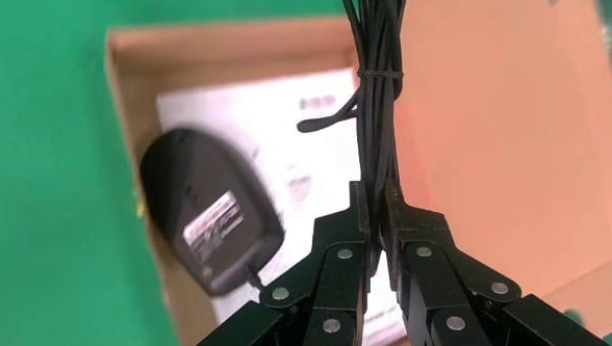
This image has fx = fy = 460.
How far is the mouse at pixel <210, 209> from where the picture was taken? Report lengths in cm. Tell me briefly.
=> Roughly 27.1 cm from the viewpoint.
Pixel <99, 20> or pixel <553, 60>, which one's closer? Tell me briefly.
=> Pretty sure it's pixel <99, 20>.
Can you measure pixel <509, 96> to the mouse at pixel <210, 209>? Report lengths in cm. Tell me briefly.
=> Roughly 24.4 cm.
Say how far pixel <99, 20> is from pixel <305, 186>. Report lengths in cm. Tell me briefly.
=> Roughly 16.3 cm.
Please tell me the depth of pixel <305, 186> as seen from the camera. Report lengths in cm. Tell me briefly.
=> Somewhere near 32.2 cm.
